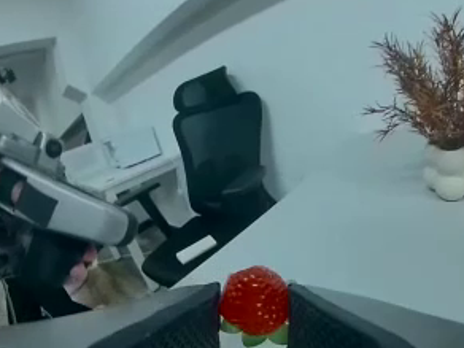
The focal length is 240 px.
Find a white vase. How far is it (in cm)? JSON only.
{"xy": [456, 174], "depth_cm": 29.0}
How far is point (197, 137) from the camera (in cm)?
120.8
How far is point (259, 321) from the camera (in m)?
0.085
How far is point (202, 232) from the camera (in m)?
1.109
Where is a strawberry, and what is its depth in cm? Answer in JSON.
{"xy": [256, 301], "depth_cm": 8.8}
